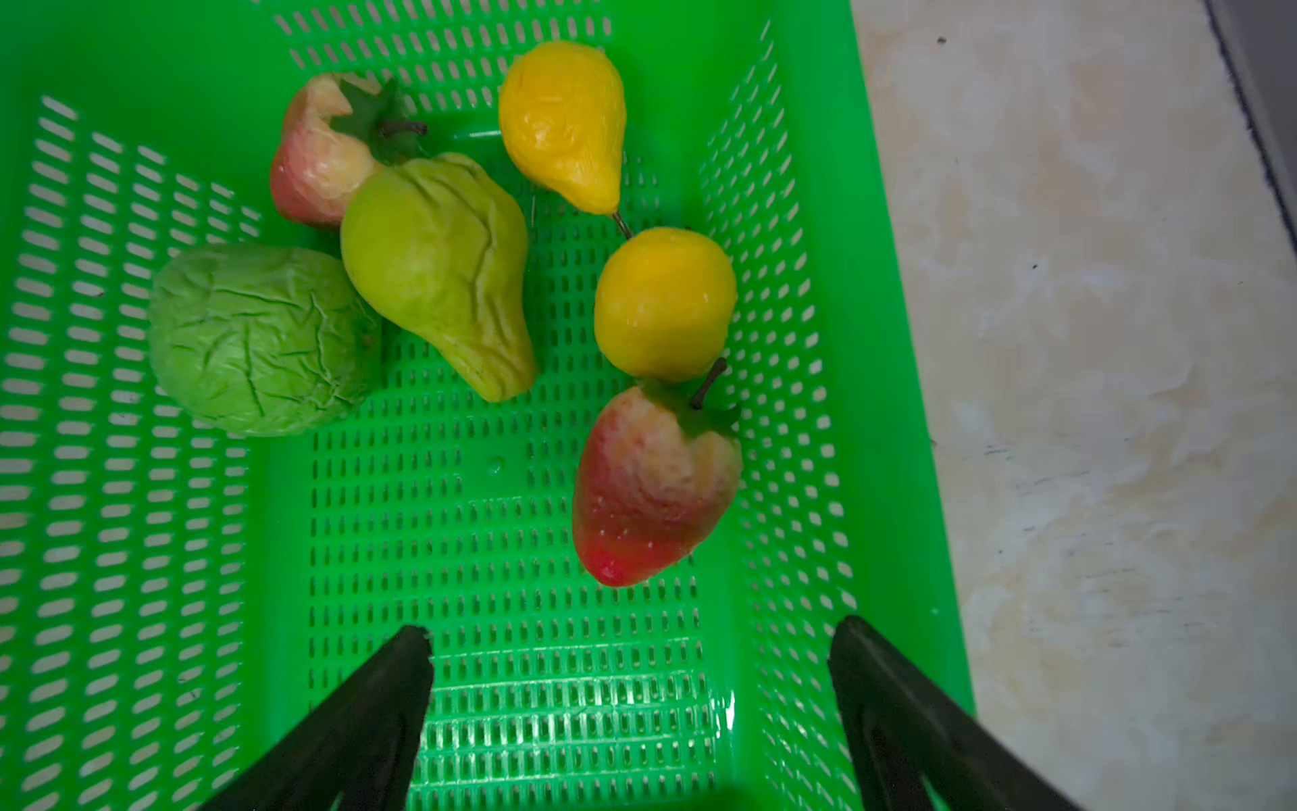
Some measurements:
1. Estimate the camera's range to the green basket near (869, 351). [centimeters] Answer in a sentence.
The depth of the green basket near (869, 351) is 11.1 centimeters.
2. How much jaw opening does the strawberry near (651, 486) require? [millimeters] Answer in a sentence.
The width across the strawberry near (651, 486) works out to 61 millimeters.
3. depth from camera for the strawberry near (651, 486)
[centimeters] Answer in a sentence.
The strawberry near (651, 486) sits 14.9 centimeters from the camera.
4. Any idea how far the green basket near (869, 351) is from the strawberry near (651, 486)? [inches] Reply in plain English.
Straight-line distance, the green basket near (869, 351) to the strawberry near (651, 486): 2.9 inches.
